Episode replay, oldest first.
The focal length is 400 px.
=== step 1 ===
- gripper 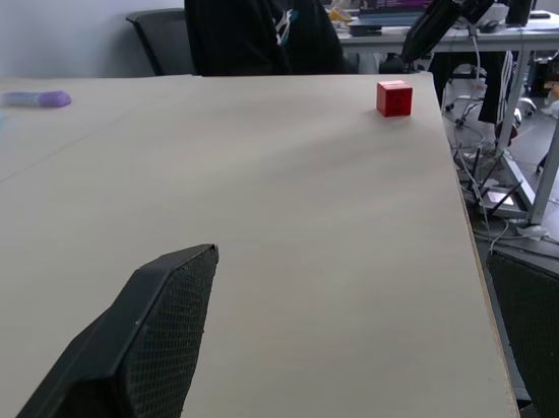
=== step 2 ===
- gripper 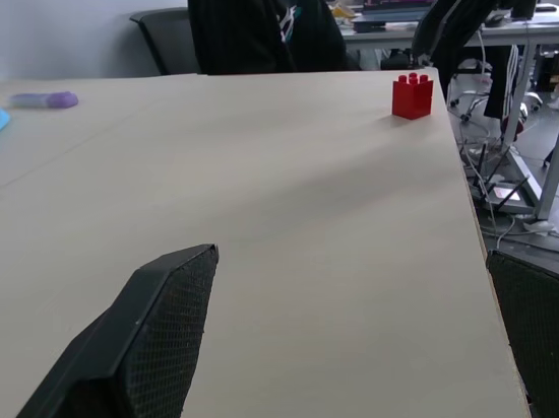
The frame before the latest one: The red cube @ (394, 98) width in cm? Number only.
4.2

